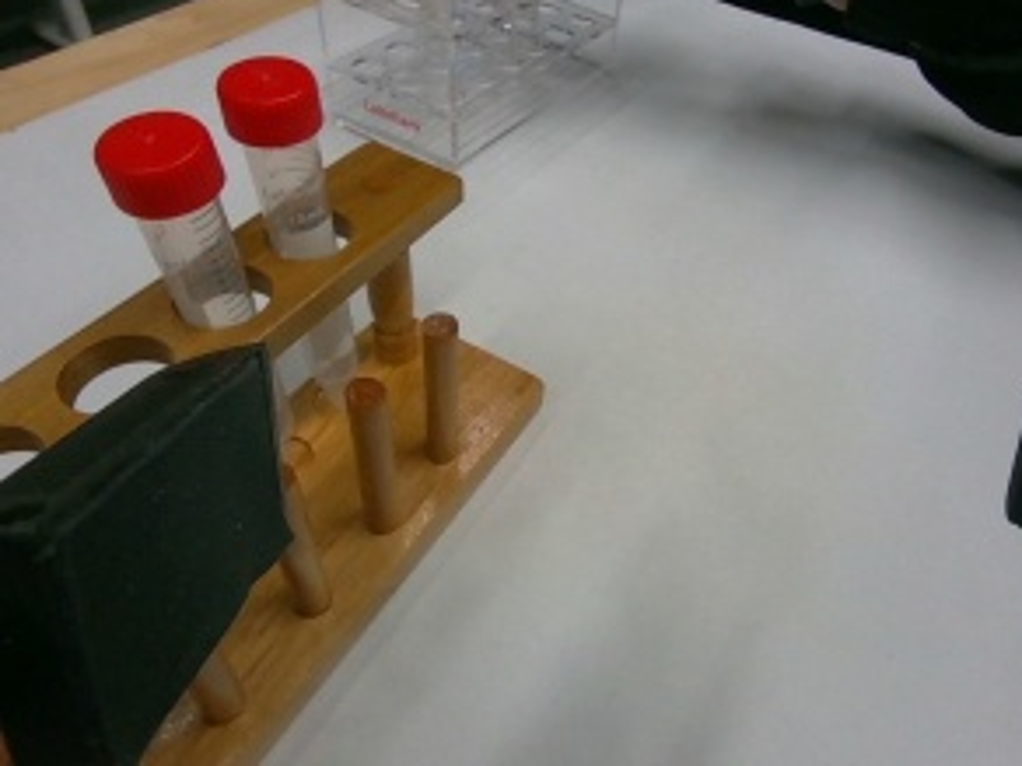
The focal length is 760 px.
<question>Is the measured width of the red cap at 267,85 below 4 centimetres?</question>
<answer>yes</answer>
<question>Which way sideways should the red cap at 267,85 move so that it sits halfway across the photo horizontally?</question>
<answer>right</answer>
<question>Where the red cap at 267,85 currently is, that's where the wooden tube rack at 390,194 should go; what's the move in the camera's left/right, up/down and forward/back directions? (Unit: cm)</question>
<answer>left 1.3 centimetres; up 1.2 centimetres; back 5.5 centimetres</answer>
